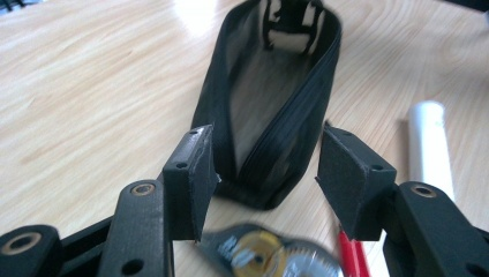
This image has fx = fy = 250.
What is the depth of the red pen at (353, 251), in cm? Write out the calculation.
Real span: about 1.2 cm
Endpoints: (342, 254), (362, 249)
Span in pixels = sqrt((362 - 342)^2 + (254 - 249)^2) = 21 px
Distance from the camera = focal length * real span / span in pixels = 250 * 1.2 / 21 = 14.3 cm
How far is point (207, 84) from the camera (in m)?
0.148
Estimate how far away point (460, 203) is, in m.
0.180
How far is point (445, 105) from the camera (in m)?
0.240
